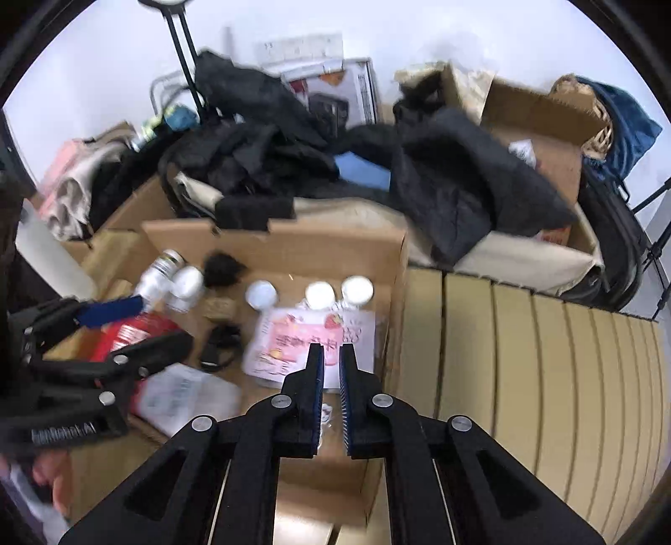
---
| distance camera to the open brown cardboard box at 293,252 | 239 millimetres |
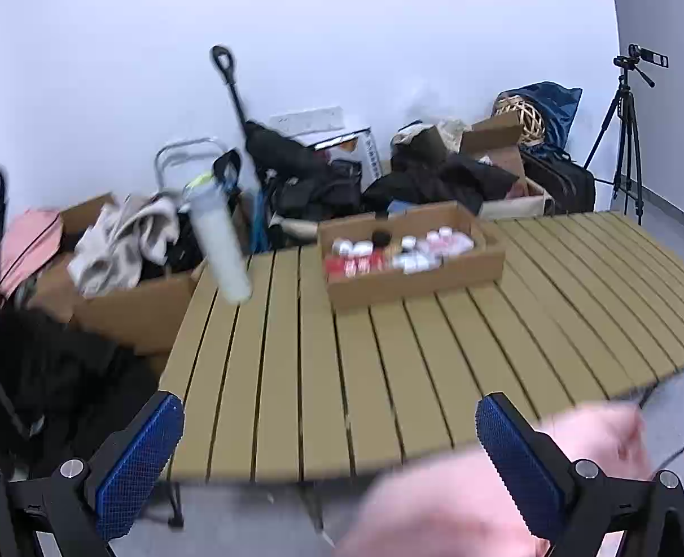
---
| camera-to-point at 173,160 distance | 1126 millimetres |
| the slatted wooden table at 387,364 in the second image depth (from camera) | 466 millimetres |
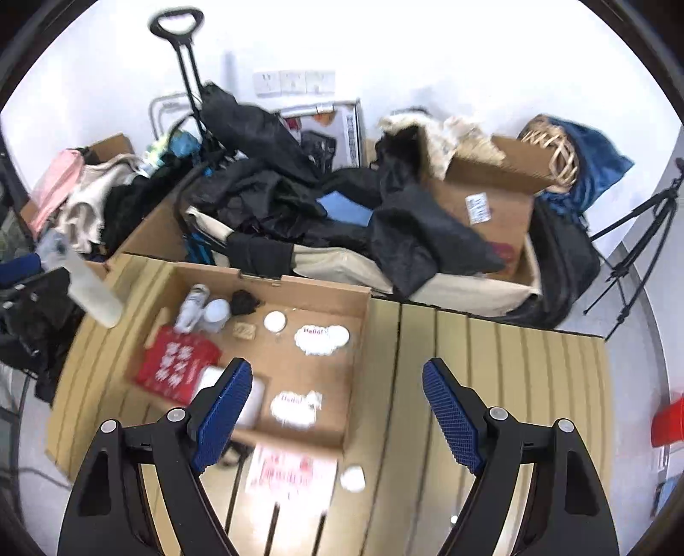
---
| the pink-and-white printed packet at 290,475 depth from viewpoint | 256 millimetres |
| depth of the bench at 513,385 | 327 millimetres |
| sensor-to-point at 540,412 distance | 296 millimetres |
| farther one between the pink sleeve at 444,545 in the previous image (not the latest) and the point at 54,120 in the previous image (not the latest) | The point at 54,120 in the previous image (not the latest) |
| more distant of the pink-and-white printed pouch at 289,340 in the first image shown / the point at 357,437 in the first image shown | The pink-and-white printed pouch at 289,340 in the first image shown |
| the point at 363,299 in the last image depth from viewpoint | 353 millimetres |
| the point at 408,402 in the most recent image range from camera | 324 millimetres |
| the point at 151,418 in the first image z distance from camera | 148 millimetres |
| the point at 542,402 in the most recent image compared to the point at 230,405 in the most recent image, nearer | The point at 230,405 in the most recent image |
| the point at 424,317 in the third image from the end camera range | 236 millimetres |
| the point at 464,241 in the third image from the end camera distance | 245 millimetres |
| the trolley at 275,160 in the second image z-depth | 964 millimetres |
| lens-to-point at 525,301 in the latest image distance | 413 millimetres |
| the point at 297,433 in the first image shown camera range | 66 millimetres |
